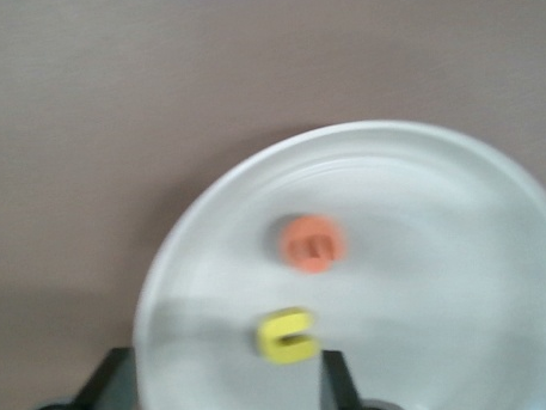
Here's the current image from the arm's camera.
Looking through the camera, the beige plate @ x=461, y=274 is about 22.3 centimetres away.
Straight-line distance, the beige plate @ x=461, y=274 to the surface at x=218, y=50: 15.3 centimetres.
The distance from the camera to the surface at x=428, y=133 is 20.1 centimetres.
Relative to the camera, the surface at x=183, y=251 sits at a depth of 19.6 centimetres.
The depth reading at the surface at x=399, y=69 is 21.0 centimetres.
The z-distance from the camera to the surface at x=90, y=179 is 20.3 centimetres.
